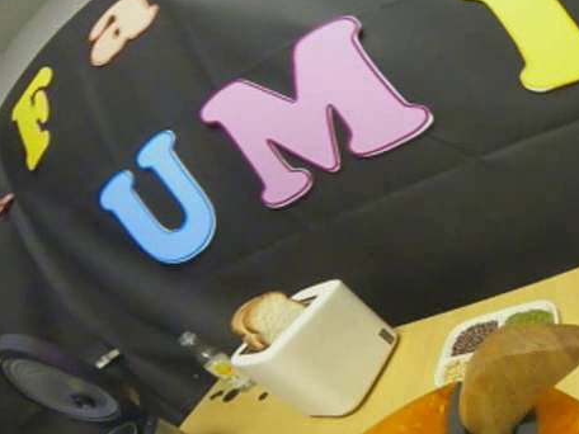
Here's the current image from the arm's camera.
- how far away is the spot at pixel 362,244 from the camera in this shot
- about 736 mm
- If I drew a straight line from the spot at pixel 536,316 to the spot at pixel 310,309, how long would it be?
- about 309 mm
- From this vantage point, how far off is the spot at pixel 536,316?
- about 406 mm
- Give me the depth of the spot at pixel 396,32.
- about 582 mm
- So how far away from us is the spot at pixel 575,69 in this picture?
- about 462 mm
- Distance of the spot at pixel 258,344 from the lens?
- about 545 mm
